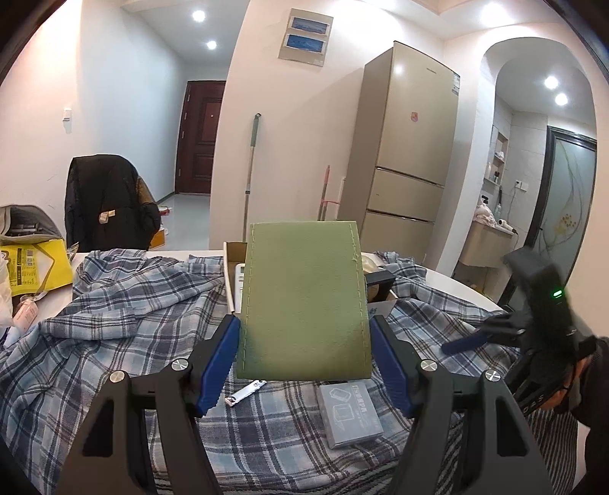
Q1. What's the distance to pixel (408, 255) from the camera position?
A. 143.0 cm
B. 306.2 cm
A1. A

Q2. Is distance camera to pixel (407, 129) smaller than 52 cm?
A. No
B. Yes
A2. A

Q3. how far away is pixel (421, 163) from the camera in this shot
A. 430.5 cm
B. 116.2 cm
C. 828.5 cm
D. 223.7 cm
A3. B

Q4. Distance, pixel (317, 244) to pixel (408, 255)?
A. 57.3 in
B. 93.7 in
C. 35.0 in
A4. A

